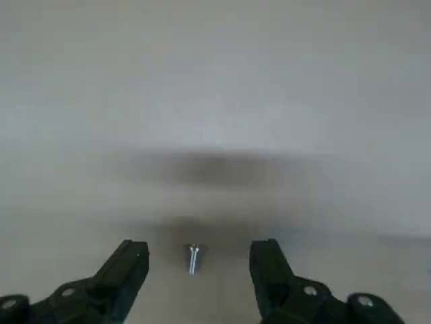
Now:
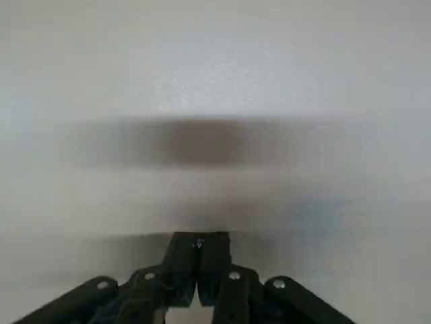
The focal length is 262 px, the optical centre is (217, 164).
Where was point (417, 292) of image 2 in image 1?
[344, 295]
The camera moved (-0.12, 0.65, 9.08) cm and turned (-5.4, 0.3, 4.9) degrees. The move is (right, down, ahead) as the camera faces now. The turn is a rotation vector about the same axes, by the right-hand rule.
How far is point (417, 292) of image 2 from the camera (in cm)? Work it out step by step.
Same point in image 1: (344, 295)
Lens distortion: small
With the camera's turn undone = (344, 295) rotated by (5.4, -0.3, -4.9) degrees = (347, 255)
Shift in x = 347 - 417 = -70 px
Pixels from centre = 347 - 217 = 130 px
Depth = (focal length * move right - pixels from centre * move ahead) / shift = (262 * (-0.12) - 130 * 9.08) / (-70) = (-31.44 - 1180.4) / (-70) = -1211.84 / (-70) = 17.3 cm
